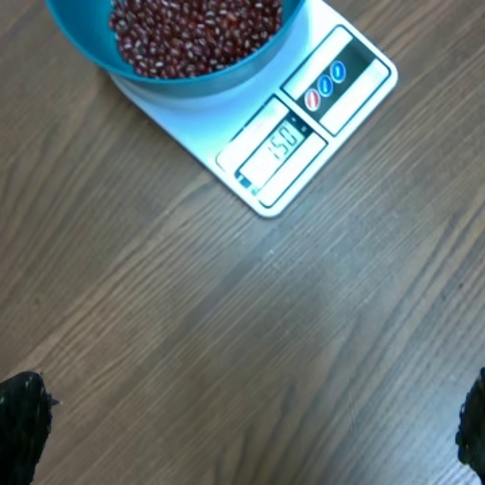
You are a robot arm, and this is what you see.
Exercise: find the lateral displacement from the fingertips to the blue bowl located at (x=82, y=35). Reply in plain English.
The left/right gap between the gripper fingers and the blue bowl measures 11.3 cm to the left.
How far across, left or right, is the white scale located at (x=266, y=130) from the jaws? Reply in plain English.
Laterally, the white scale lies away from the gripper tips by 0.2 cm to the right.
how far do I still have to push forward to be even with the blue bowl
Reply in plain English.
The approach-axis offset between the TCP and the blue bowl is 23.1 cm.
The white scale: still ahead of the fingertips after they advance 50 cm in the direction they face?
no
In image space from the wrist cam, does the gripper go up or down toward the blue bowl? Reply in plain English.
To be aimed dead at the blue bowl, I should move in my camera view up.
